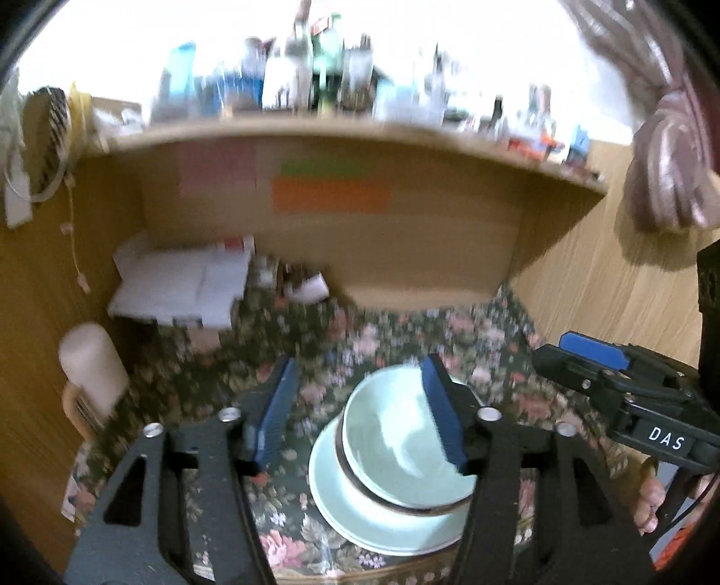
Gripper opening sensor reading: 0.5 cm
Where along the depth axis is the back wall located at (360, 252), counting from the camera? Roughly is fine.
~51 cm
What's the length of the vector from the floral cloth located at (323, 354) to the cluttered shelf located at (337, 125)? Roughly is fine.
~33 cm
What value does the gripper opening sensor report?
0.5 cm
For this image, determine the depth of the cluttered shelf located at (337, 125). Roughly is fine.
~22 cm
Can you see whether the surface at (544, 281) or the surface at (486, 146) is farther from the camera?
The surface at (544, 281)
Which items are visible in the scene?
The scene contains a bowl, a plate, a mug, papers, a floral table covering, a shelf of bottles and other small items, and black gripper parts.
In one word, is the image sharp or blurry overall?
Blurry
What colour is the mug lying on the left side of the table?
The mug is a pale pinkish beige.
